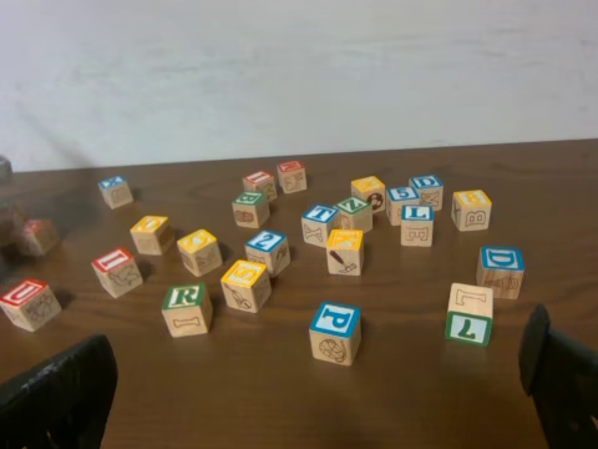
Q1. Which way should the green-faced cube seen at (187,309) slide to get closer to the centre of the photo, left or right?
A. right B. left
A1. A. right

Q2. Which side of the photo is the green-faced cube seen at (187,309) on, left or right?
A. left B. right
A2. A. left

